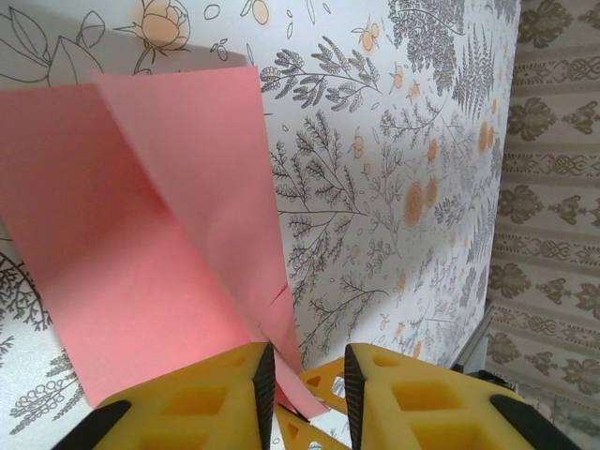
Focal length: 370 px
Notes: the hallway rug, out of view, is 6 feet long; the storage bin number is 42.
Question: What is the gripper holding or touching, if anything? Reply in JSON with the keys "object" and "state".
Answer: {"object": "pink sheet", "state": "at the gripper's fingers, but whether it is firmly held is unclear"}

Question: Compute the depth of the point at (x=495, y=109) in camera coordinates. A rough figure will do.
Answer: About 48 cm

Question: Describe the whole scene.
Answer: A folded pink sheet lies on a white surface printed with dark plant drawings and orange spots. Yellow gripper fingers with black tips reach in from the bottom of the view. On the right is a beige and brown patterned background with ornamental motifs.

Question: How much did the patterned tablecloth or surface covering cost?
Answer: The photo can't show what the covering cost, so I can't tell.

Question: Camera-to-paper at (x=142, y=235) range? A rough figure will do.
Answer: About 12 cm

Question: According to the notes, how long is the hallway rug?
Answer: The notes say the hallway rug is 6 feet long.

